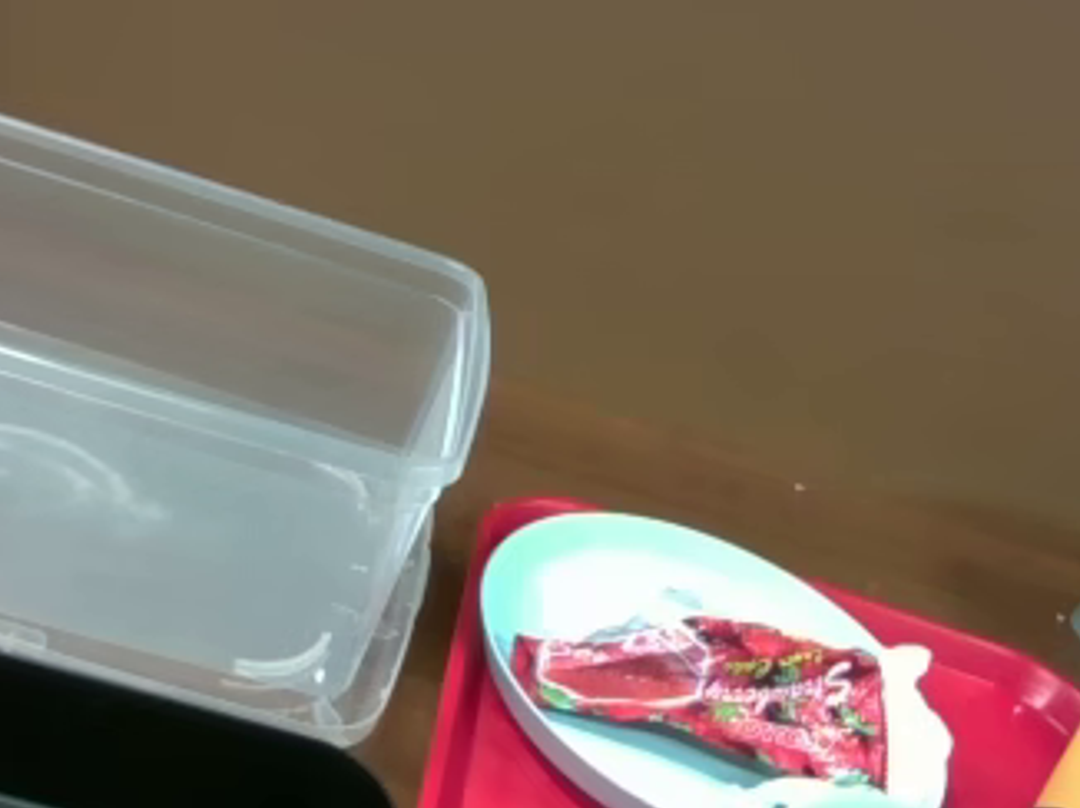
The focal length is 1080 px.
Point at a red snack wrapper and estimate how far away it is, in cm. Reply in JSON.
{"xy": [707, 680], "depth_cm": 37.8}
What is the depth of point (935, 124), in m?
0.553
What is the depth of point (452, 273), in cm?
42.7
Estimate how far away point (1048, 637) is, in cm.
56.2
